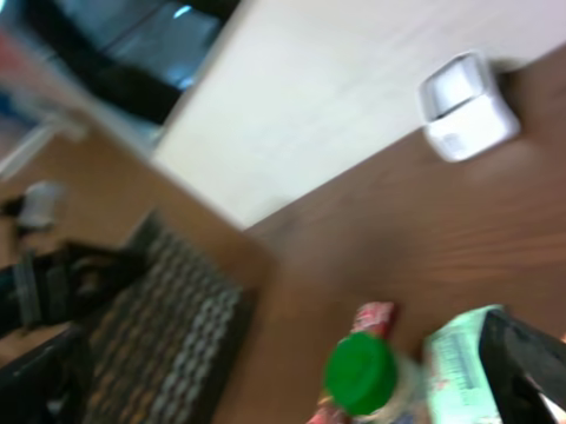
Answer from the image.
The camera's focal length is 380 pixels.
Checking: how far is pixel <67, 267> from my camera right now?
31.5cm from the camera.
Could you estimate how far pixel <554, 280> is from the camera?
Estimated at 31.9cm.
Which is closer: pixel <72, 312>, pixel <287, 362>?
Pixel <72, 312> is closer to the camera.
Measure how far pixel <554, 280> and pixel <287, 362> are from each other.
Straight line: 36.2cm.
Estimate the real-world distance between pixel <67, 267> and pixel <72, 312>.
Around 3.7cm, point to point.
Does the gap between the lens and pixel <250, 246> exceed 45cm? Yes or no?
Yes.
